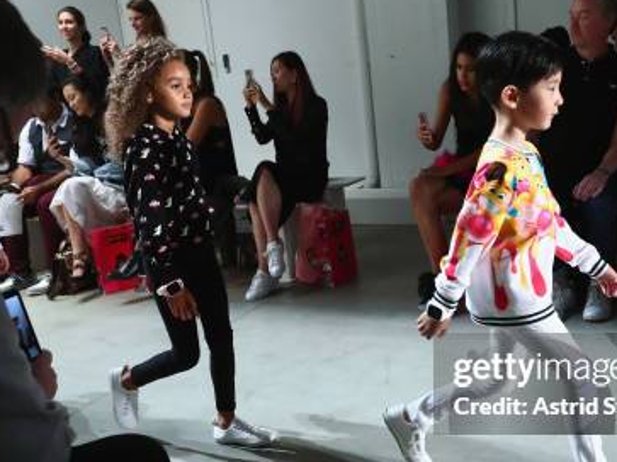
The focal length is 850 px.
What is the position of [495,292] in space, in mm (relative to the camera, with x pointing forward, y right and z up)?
(2120, 470, -156)

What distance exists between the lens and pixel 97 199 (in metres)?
5.17

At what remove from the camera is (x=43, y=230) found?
17.8 feet

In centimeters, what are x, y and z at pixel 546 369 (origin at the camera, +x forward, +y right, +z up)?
(229, 65, -38)

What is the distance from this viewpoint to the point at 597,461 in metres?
2.16

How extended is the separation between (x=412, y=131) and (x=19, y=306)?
4243mm

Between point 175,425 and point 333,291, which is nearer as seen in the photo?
point 175,425

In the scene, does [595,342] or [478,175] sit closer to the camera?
[478,175]

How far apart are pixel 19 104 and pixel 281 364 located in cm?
249

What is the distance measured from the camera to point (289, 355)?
3.67 meters

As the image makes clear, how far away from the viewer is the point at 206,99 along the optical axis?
15.9 ft

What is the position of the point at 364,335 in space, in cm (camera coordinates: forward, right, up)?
(378, 25, -47)

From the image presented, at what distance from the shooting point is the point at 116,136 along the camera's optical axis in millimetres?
2601

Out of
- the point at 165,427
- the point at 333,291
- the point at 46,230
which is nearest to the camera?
the point at 165,427

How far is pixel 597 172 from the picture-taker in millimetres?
3598

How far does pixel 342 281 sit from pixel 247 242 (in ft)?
2.59

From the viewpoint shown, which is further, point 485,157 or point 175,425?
point 175,425

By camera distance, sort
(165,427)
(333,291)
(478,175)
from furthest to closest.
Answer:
(333,291) > (165,427) > (478,175)

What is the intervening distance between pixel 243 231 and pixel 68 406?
2.01m

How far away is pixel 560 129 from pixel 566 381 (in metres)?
1.80

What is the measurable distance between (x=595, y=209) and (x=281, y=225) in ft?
5.92

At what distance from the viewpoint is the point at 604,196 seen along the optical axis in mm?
3577

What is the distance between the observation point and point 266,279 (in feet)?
15.1
